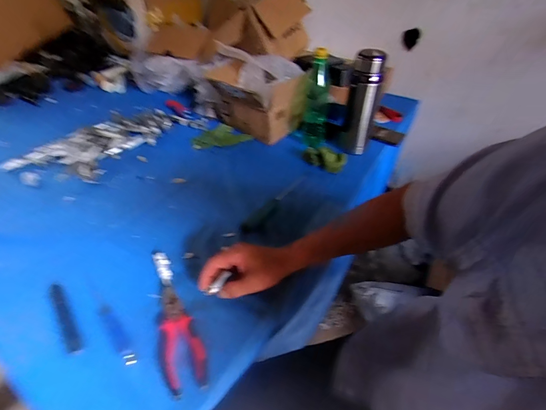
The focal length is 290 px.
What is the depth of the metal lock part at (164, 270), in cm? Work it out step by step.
Edge pixels: (158, 251), (169, 285)
Real size parallel to the image plane ≈ 6.4 cm
Size in the image = √((169 − 158)² + (285 − 251)²) = 36 px
Depth = focal length × real size / size in the image = 290 × 6.4 / 36 = 51.6 cm
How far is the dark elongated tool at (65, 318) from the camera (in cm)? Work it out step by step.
Edge pixels: (53, 283), (76, 352)
Real size parallel to the image plane ≈ 11.2 cm
Size in the image = √((76 − 53)² + (352 − 283)²) = 73 px
Depth = focal length × real size / size in the image = 290 × 11.2 / 73 = 44.5 cm
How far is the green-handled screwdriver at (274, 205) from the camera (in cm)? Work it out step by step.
Edge pixels: (241, 233), (303, 177)
Real size parallel to the image plane ≈ 17.8 cm
Size in the image = √((303 − 241)² + (233 − 177)²) = 84 px
Depth = focal length × real size / size in the image = 290 × 17.8 / 84 = 61.5 cm
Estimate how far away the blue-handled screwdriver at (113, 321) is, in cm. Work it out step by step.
Edge pixels: (93, 285), (132, 364)
Real size parallel to the image plane ≈ 13.6 cm
Size in the image = √((132 − 93)² + (364 − 285)²) = 88 px
Depth = focal length × real size / size in the image = 290 × 13.6 / 88 = 44.8 cm
